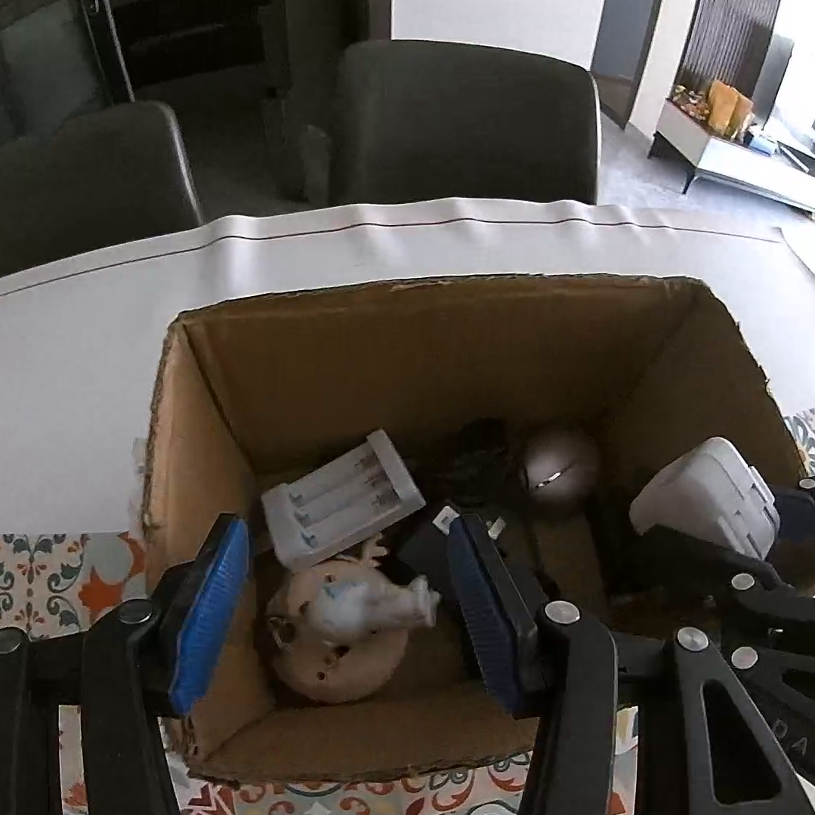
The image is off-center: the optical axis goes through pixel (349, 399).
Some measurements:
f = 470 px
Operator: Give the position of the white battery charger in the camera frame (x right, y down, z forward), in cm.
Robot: (-0.3, 4.5, 22.9)
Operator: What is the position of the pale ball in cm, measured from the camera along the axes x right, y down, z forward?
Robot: (11.9, 3.6, 24.2)
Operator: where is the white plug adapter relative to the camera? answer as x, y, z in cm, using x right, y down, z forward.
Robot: (10.6, 2.7, 10.5)
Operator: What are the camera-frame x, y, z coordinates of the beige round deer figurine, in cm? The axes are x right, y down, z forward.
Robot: (-0.1, 11.7, 18.8)
